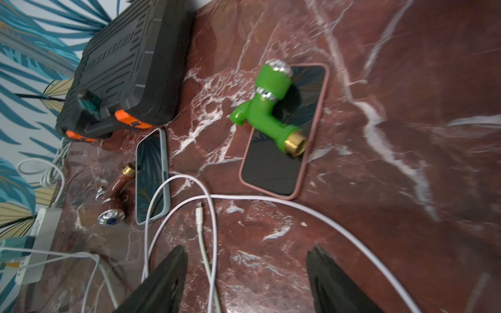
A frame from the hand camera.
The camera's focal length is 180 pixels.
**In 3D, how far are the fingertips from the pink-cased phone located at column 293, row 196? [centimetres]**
about 10.0 cm

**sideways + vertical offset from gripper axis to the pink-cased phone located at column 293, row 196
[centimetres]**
right 4.7 cm / down 3.0 cm

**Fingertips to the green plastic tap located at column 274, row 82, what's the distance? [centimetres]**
about 15.8 cm

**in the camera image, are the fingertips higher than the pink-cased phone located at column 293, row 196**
no

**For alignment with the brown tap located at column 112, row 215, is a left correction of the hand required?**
yes

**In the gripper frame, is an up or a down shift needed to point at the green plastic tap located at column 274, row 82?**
up

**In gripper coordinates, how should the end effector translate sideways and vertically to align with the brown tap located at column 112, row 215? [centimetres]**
left 23.1 cm / down 13.4 cm

